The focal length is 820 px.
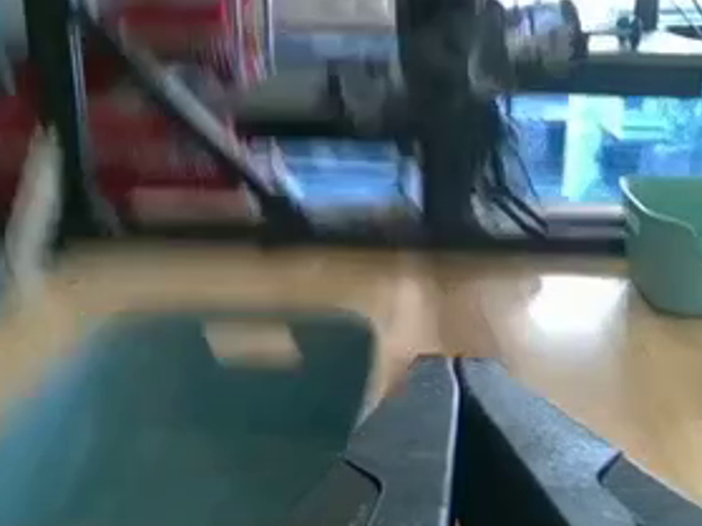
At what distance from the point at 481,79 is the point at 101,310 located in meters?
0.328

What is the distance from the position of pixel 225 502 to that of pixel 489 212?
0.441 m

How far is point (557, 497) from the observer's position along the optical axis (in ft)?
0.216

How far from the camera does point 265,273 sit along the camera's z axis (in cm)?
69.0

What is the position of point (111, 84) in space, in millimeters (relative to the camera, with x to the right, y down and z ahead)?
(-227, -171, 783)

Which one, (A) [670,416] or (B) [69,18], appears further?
(B) [69,18]

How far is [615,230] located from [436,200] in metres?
0.165

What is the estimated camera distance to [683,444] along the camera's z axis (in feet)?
1.405

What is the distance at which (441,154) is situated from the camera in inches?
28.84

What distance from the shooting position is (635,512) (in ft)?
0.208

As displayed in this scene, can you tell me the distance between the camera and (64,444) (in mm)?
385

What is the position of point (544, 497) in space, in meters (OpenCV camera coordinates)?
(0.016, 0.019, 0.066)

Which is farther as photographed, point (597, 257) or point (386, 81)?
point (597, 257)

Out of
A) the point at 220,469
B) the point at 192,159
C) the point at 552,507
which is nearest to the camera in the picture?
the point at 552,507

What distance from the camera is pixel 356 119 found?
608mm

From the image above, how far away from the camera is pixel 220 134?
0.778 metres

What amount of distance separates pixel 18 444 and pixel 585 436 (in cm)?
32.1

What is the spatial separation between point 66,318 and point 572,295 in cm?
38.0

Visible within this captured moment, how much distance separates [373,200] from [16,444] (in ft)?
1.548

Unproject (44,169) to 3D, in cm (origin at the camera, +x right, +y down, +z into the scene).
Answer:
(-27.8, -8.5, 75.0)

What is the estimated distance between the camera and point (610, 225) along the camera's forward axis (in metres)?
0.745

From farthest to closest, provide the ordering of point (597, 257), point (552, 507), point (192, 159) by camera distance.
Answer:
point (192, 159) → point (597, 257) → point (552, 507)

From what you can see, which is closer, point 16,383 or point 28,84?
point 16,383
